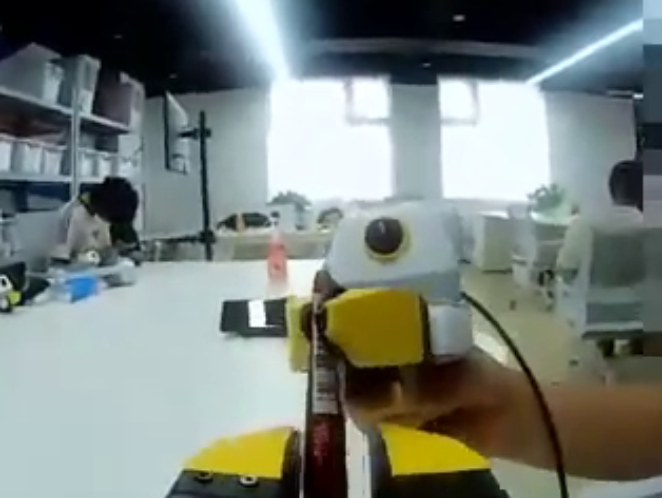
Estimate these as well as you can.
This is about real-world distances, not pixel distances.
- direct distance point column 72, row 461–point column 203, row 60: 485 cm
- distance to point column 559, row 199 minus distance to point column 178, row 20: 109 cm
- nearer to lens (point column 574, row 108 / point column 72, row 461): point column 72, row 461
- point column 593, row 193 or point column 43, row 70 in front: point column 43, row 70
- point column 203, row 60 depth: 450 cm
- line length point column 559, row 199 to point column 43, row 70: 511 cm
